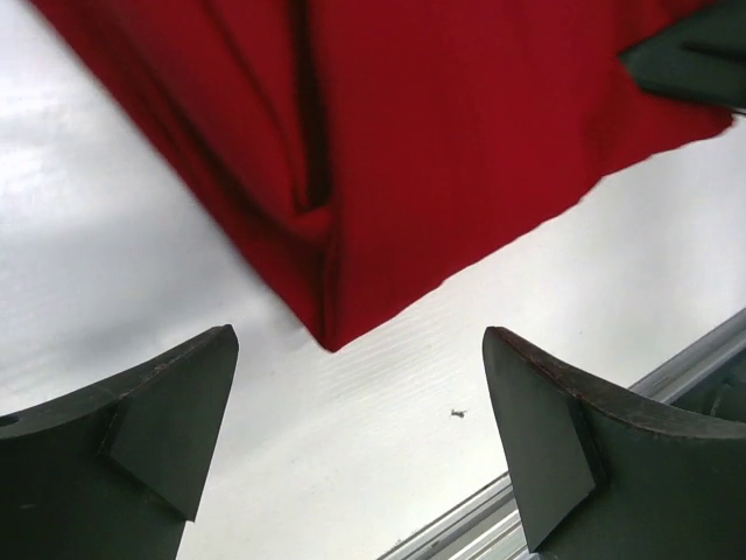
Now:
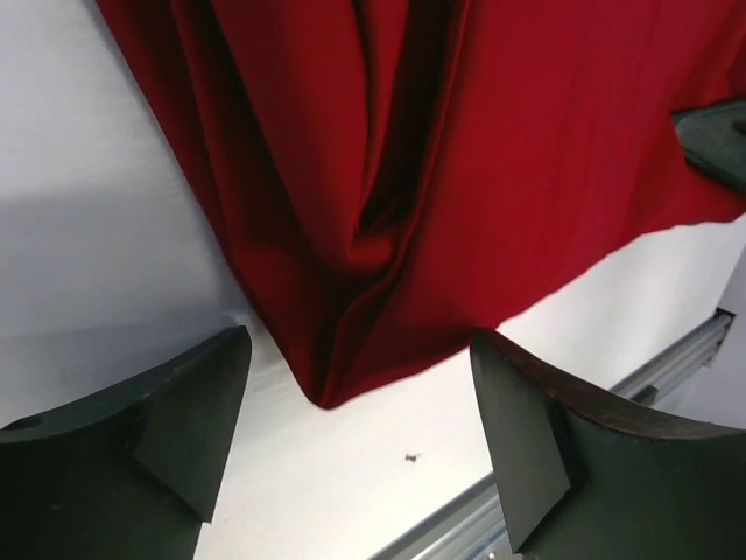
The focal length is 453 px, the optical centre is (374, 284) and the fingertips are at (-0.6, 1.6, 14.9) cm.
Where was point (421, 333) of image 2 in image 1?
[391, 277]
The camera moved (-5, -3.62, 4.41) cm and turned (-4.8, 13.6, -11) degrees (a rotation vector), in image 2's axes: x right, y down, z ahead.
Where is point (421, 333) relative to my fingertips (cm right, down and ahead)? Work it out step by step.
Same point in image 1: (391, 277)
Lens distortion: small
Without the rotation = (391, 277) rotated by (4.8, -13.6, 11) degrees = (287, 231)
Parallax in x = 287 - 421 = -134 px
Pixels from centre = 287 - 374 = -87 px
Depth = (focal length * move right - pixels from centre * move ahead) / parallax = (453 * (-5) - (-87) * 4.41) / (-134) = (-2265 - (-383.67)) / (-134) = -1881.33 / (-134) = 14.0 cm
Right of the camera = (x - centre x) * depth / focal length = (421 - 374) * 14.0 / 453 = 1.5 cm
Down from the camera = (y - centre y) * depth / focal length = (333 - 284) * 14.0 / 453 = 1.5 cm
Offset = (right, down, depth) - fingertips = (1.5, 1.5, 14.0) - (-0.6, 1.6, 14.9) = (2.1, -0.1, -0.9) cm
Would the fingertips close on that exact spot? maybe
